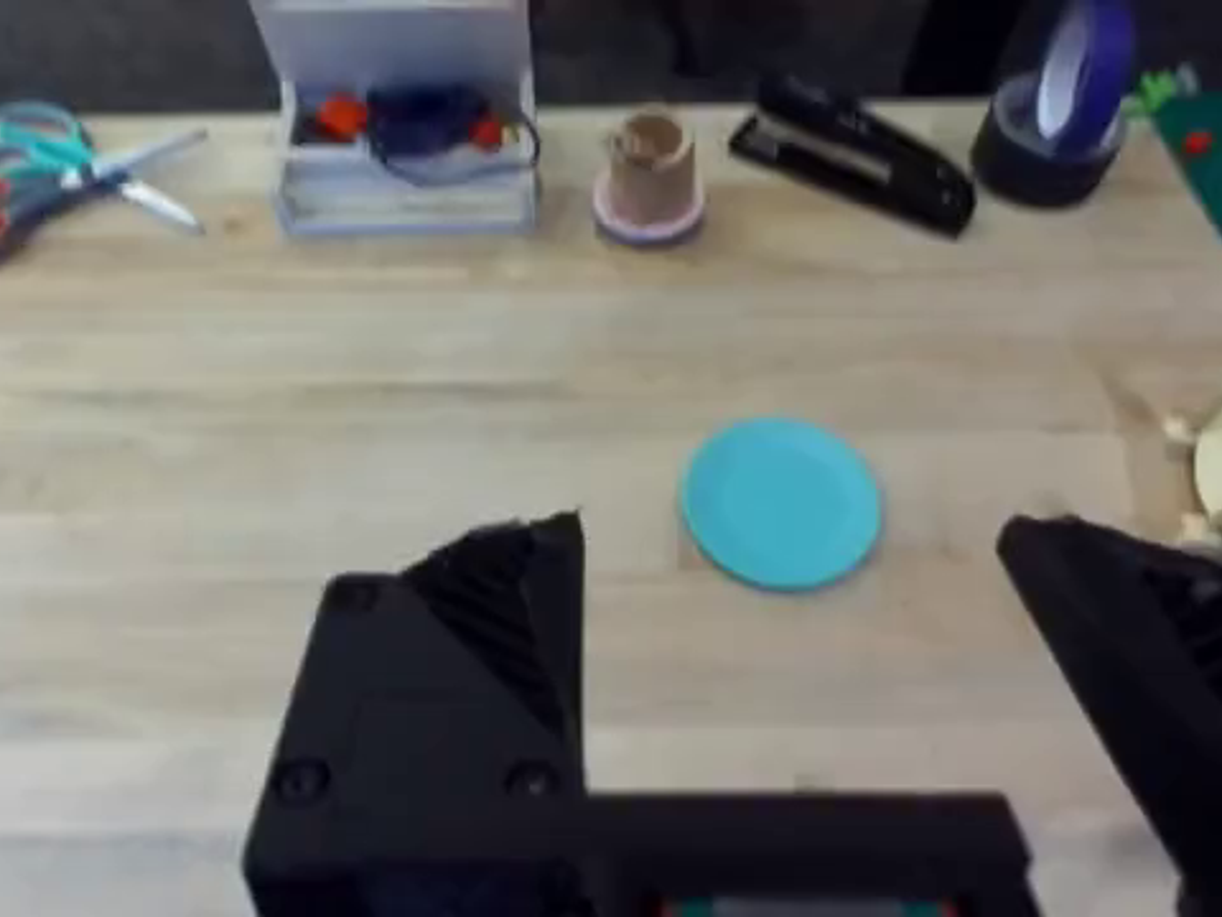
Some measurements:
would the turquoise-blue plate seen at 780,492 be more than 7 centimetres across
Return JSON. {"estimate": true}
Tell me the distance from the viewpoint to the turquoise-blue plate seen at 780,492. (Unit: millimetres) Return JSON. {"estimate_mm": 551}
